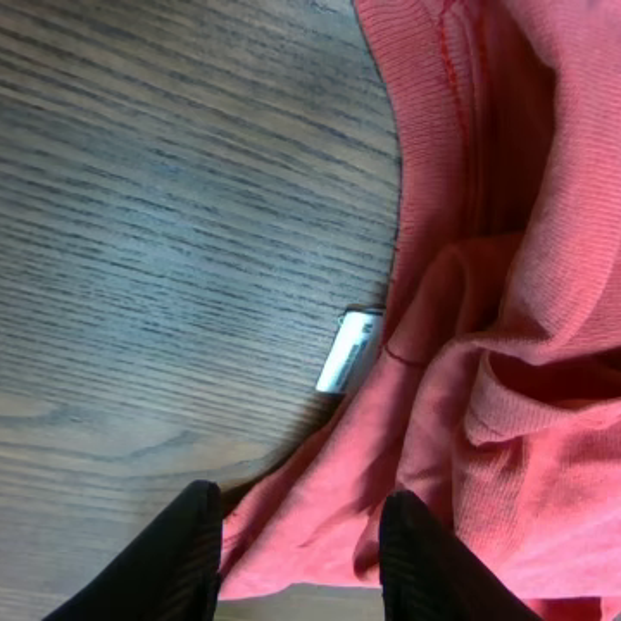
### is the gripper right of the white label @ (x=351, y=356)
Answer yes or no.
no

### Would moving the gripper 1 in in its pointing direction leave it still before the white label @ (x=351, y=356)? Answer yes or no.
yes

